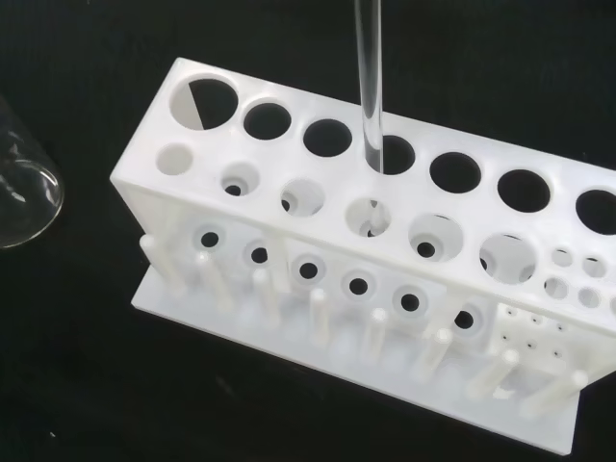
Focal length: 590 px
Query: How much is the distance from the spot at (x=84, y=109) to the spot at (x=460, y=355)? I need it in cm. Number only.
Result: 26.9
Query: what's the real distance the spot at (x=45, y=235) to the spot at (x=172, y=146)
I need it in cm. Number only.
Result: 12.5
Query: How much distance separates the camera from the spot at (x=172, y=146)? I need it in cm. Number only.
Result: 25.7
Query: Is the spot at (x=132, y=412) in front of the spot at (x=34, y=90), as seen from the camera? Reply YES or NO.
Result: YES
